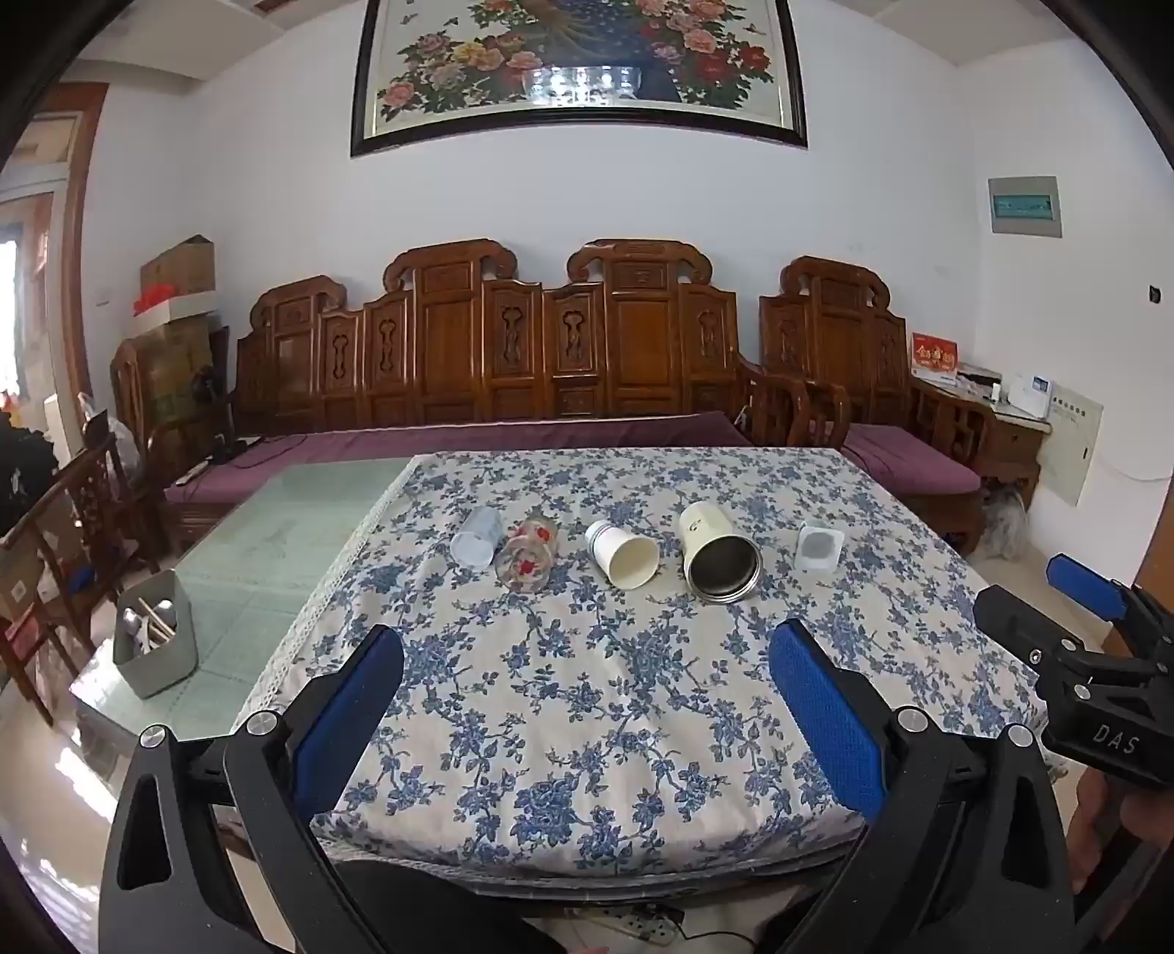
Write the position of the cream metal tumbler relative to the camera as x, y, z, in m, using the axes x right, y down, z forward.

(0.157, 0.067, 0.518)

